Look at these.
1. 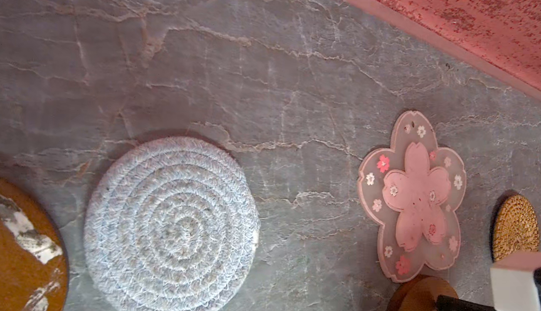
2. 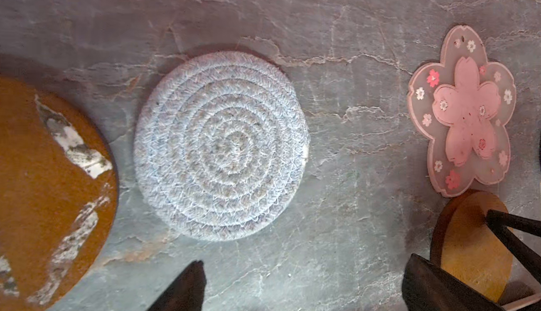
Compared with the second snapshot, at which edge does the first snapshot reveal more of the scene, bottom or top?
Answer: Top
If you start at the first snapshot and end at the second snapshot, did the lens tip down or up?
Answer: Down
